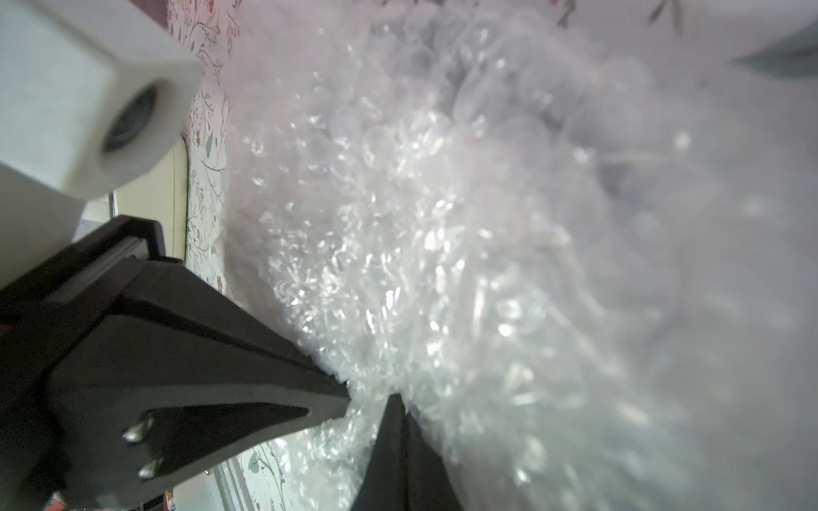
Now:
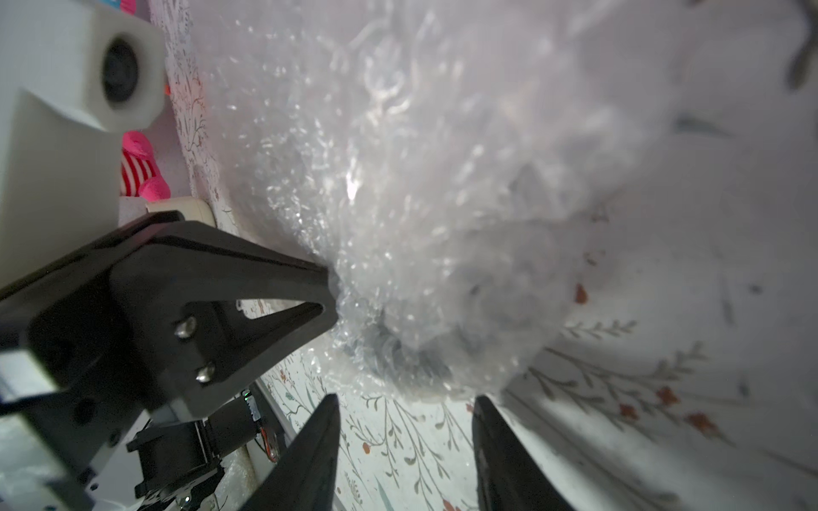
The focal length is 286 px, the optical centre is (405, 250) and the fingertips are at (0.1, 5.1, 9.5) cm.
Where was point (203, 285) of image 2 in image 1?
[175, 393]
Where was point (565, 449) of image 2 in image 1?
out of view
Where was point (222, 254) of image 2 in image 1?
[204, 335]
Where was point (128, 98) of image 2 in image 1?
[130, 143]
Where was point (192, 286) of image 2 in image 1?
[159, 394]
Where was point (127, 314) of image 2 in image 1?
[63, 421]
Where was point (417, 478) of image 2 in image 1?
out of view
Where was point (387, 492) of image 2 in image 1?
out of view
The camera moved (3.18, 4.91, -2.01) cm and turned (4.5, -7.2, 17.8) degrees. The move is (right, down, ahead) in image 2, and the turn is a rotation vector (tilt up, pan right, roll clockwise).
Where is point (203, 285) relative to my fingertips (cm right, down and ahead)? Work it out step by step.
Same point in image 1: (175, 393)
Lens distortion: small
With the camera's turn undone = (175, 393) rotated by (-4.5, 7.2, -17.8) degrees = (273, 467)
Disparity in y = 467 − 285 = 182 px
Pixels from centre = 467 − 250 = 217 px
Depth = (focal length × move down − pixels from centre × move ahead) ÷ disparity = (286 × 4.91 − 217 × (-2.01)) ÷ 182 = (1404.26 − (-436.17)) ÷ 182 = 1840.43 ÷ 182 = 10.1 cm
Right of the camera = (x − centre x) × depth ÷ focal length = (203 − 405) × 10.1 ÷ 286 = -7.1 cm
Down from the camera = (y − centre y) × depth ÷ focal length = (285 − 250) × 10.1 ÷ 286 = 1.2 cm
From the fingertips = (right, down, depth) − fingertips = (-7.1, 1.2, 10.1) − (0.1, 5.1, 9.5) = (-7.2, -3.9, 0.6) cm
Between the fingers? no
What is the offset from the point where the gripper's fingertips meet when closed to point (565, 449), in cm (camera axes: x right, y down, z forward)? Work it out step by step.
Same point in image 1: out of view, so can't triangulate
Depth ≈ 8.7 cm
Right of the camera ≈ 4.8 cm
Down from the camera ≈ 5.6 cm
From the fingertips = (right, down, depth) − fingertips = (4.8, 5.6, 8.7) − (0.1, 5.1, 9.5) = (4.7, 0.5, -0.8) cm
Between the fingers? maybe
